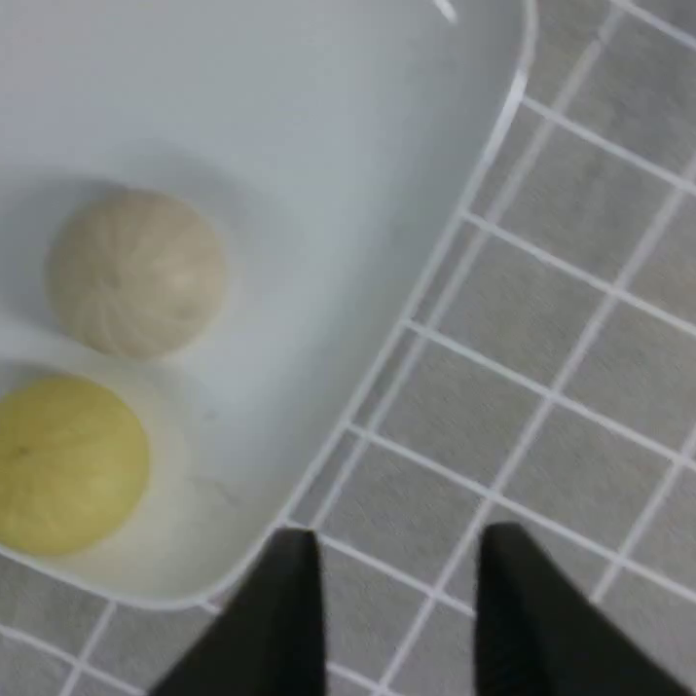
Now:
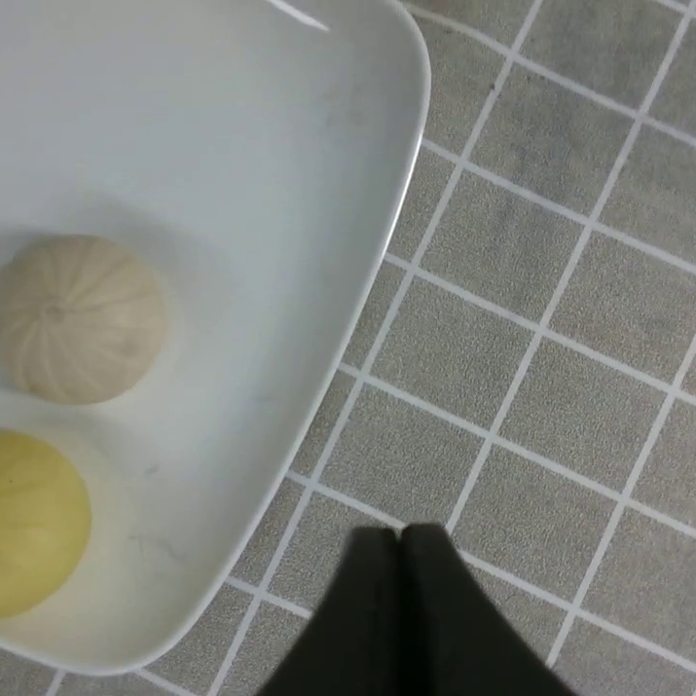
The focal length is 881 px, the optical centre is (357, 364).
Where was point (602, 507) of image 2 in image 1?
[658, 466]
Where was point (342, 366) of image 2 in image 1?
[406, 323]
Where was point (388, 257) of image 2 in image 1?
[464, 215]
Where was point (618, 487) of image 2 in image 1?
[677, 447]
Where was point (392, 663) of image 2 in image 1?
on the gripper
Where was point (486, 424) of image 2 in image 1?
[548, 383]
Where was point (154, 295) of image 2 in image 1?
[216, 247]
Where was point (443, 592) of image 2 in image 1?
on the gripper
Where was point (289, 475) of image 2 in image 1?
[345, 427]
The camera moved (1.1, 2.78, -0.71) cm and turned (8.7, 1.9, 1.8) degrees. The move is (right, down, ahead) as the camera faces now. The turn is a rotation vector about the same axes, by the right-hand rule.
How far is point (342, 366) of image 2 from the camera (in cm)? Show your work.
In image 1: (406, 323)
Lens distortion: small
With the camera's turn undone = (406, 323) rotated by (-8.7, -1.9, -1.8) degrees = (378, 456)
Shift in y = 456 - 366 = 90 px
Pixels from centre = 456 - 364 = 92 px
Depth = (focal length × move down - pixels from centre × move ahead) / shift = (881 × 2.78 - 92 × (-0.71)) / 90 = (2449.18 - (-65.32)) / 90 = 2514.5 / 90 = 27.9 cm
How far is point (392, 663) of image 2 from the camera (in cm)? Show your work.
In image 1: it moves with the camera, so can't triangulate
Estimated depth ≈ 8.4 cm
